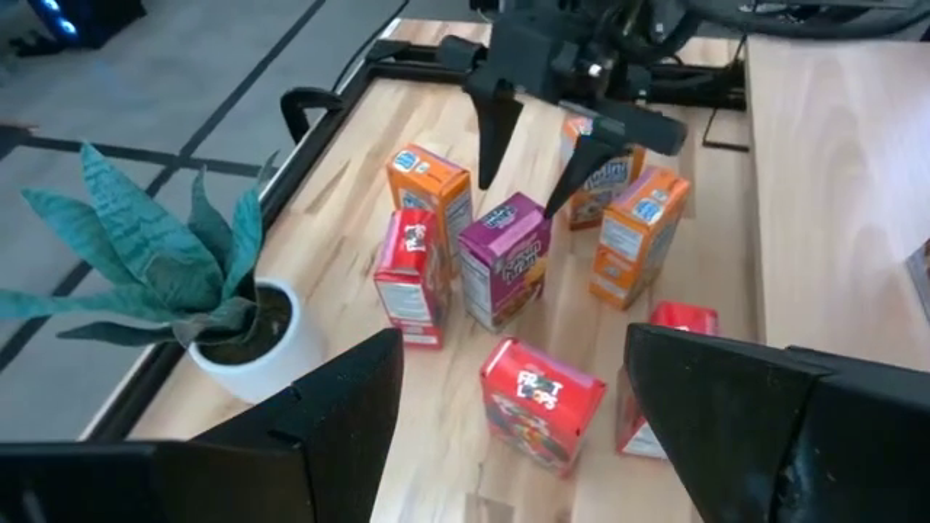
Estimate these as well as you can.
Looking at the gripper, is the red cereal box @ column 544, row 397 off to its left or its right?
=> right
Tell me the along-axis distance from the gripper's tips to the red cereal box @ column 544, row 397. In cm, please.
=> 15.8 cm
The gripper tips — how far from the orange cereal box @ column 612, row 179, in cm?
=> 41.9 cm
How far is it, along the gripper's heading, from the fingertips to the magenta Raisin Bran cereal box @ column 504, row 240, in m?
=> 0.271 m
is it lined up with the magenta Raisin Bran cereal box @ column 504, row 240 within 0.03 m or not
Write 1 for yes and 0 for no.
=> 0
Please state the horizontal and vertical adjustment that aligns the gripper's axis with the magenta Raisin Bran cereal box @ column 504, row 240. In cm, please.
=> 1.8 cm to the right; 5.6 cm down
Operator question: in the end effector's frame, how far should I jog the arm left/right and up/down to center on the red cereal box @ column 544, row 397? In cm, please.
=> 3.7 cm to the right; 12.6 cm down
